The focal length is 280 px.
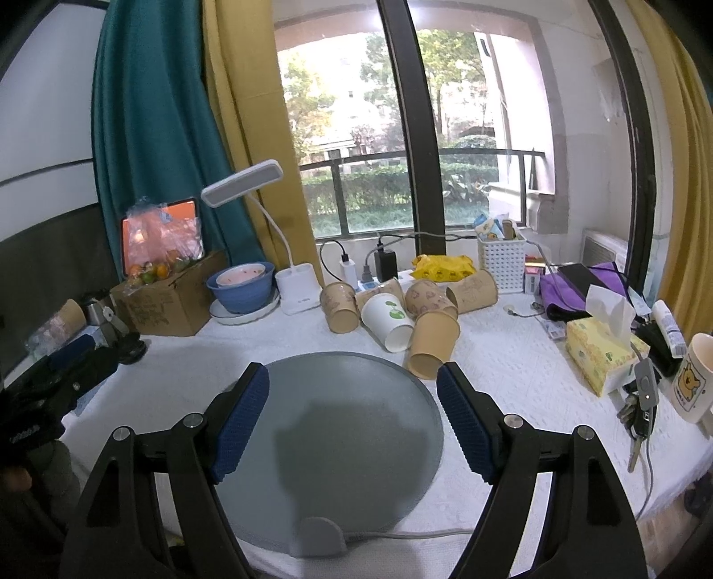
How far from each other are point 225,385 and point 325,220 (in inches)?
74.98

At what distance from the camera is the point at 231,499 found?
20.5cm

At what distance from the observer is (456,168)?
1982 mm

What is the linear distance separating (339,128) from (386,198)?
2.203 ft

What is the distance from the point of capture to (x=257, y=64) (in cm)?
39.9

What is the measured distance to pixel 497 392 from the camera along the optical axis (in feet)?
0.979

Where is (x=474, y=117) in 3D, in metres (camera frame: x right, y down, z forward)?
(1.033, -1.472, 1.810)

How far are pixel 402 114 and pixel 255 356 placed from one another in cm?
65.7

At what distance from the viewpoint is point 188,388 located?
1.246 ft

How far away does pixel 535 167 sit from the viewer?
1753 millimetres

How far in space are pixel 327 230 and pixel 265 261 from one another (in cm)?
157.9

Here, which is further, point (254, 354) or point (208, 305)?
point (208, 305)

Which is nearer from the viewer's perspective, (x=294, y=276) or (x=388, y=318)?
(x=388, y=318)

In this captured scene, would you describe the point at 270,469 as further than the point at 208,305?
No

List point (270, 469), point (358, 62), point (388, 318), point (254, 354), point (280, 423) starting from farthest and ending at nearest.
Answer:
1. point (358, 62)
2. point (254, 354)
3. point (388, 318)
4. point (280, 423)
5. point (270, 469)

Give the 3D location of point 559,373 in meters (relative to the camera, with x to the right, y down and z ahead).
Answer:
(0.286, 0.114, 0.288)

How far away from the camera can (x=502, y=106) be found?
172.2 cm

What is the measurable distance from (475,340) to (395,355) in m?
0.132

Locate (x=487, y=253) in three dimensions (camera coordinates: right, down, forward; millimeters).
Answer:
(270, -77, 499)

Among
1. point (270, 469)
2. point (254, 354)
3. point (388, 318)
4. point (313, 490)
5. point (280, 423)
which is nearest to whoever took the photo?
point (313, 490)

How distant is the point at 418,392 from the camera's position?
33.1cm

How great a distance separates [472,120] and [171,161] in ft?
7.349

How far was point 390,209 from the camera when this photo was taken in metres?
2.109
